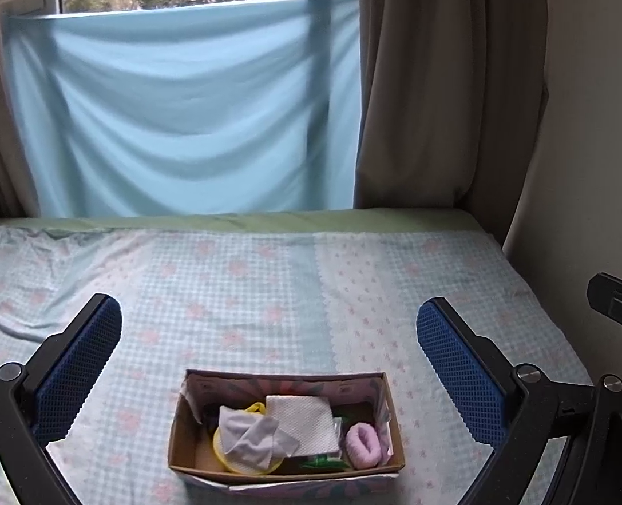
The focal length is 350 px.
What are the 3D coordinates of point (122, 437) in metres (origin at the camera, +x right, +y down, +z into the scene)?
(-0.310, 0.338, 0.489)

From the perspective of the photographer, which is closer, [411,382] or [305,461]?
[305,461]

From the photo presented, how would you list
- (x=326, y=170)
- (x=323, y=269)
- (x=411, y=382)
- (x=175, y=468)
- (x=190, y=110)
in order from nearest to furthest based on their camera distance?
(x=175, y=468)
(x=411, y=382)
(x=323, y=269)
(x=190, y=110)
(x=326, y=170)

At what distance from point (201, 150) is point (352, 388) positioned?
2.976 feet

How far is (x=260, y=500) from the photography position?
1.456 ft

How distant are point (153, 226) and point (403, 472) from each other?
2.876ft

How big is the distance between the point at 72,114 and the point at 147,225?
1.727 feet

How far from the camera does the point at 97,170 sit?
1.097 m

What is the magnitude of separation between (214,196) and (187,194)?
0.102m

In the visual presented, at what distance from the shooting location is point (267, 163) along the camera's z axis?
1.180 m

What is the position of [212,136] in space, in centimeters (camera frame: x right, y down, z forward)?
(-32.3, -38.0, 108.7)

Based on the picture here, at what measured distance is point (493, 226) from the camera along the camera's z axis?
3.637 feet

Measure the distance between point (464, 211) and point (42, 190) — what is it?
1.579m

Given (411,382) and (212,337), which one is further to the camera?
(212,337)

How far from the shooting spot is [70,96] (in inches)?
35.84

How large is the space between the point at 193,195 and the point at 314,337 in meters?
0.763

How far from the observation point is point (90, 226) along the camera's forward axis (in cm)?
92.3

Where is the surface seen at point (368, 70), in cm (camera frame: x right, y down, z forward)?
(16.8, -48.4, 85.8)

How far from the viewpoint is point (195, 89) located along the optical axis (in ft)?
3.223

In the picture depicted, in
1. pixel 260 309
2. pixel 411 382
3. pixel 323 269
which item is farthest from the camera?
pixel 323 269

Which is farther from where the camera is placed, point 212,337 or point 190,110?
point 190,110

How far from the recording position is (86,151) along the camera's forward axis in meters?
1.046

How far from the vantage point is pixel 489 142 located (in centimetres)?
95.5
